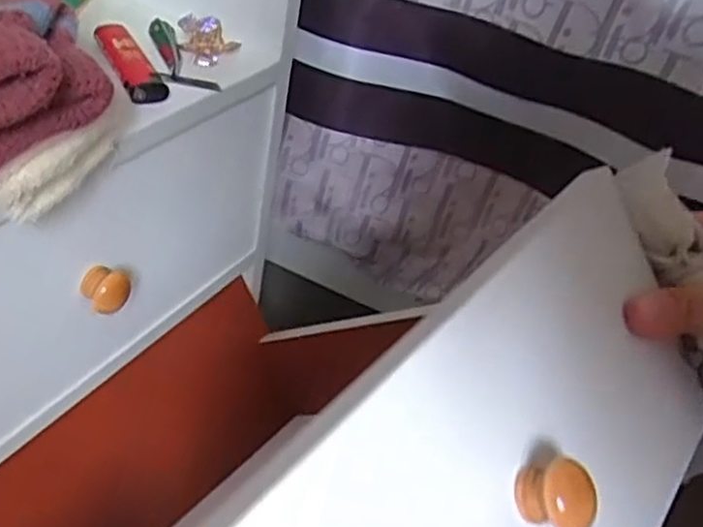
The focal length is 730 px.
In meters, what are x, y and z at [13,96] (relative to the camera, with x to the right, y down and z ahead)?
(-0.108, -0.054, 0.219)

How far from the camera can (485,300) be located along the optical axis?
250mm

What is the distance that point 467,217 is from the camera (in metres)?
0.54

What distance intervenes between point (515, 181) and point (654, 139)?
0.10 m

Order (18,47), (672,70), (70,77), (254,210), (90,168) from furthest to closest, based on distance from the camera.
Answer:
(254,210), (672,70), (90,168), (70,77), (18,47)

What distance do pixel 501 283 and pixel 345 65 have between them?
10.64 inches

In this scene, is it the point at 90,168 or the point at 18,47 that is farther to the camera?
the point at 90,168

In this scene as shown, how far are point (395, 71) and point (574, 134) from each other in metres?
0.12

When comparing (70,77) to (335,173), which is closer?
(70,77)

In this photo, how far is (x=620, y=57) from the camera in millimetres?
434

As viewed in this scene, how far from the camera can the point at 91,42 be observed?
385 millimetres

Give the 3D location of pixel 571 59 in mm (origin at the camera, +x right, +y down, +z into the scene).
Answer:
(127, -120, 443)

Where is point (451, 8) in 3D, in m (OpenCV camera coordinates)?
(0.061, -0.159, 0.459)

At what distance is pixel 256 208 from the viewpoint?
47.3 centimetres

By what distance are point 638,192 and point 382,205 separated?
0.23 m

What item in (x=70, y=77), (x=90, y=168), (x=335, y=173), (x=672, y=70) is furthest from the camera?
(x=335, y=173)

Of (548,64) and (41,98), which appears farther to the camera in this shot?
(548,64)

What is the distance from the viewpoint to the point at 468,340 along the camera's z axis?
240 millimetres

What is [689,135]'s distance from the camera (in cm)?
43.3

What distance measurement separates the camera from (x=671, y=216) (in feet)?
1.10

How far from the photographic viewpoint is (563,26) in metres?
0.44

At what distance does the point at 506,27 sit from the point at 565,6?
0.04m
